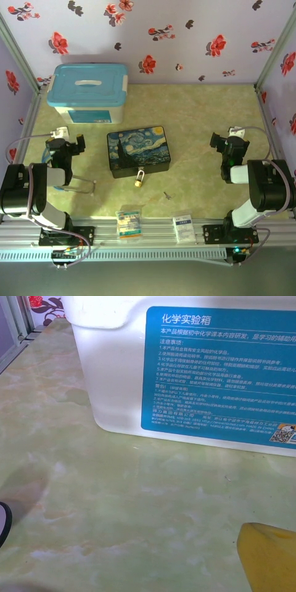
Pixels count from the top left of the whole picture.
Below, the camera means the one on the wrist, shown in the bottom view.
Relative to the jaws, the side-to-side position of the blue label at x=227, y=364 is sixty-seven millimetres to the right.
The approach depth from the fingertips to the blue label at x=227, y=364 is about eighty-five millimetres.
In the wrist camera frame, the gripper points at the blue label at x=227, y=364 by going up.
